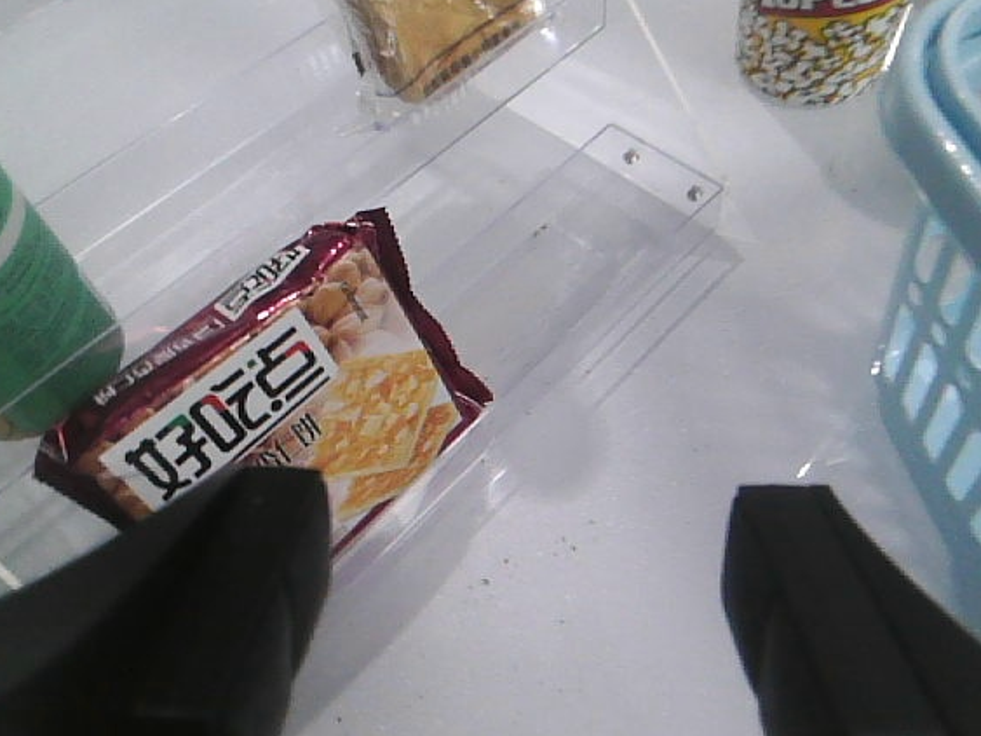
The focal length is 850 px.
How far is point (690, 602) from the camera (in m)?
0.359
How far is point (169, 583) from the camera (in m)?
0.086
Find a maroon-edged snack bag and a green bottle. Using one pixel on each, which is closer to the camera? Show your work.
Maroon-edged snack bag: pixel (317, 367), depth: about 31.8 cm
Green bottle: pixel (51, 339), depth: about 28.8 cm
Comparison: 28.8 < 31.8
Closer to the camera: green bottle
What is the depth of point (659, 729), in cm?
33.3
